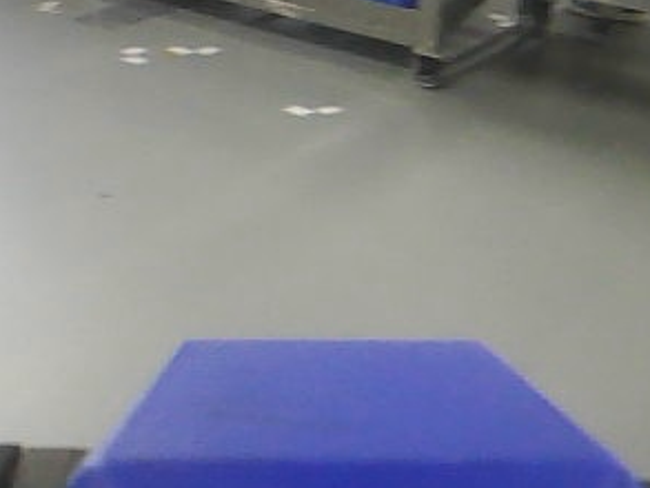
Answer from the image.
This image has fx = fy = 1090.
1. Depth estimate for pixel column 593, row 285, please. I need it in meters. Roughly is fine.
2.2
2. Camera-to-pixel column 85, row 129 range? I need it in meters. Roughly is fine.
2.8
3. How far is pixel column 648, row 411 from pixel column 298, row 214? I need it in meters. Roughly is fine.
0.9
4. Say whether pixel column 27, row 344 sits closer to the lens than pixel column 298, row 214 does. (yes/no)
yes
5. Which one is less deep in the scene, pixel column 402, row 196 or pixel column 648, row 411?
pixel column 648, row 411
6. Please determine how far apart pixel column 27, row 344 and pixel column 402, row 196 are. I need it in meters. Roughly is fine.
1.0
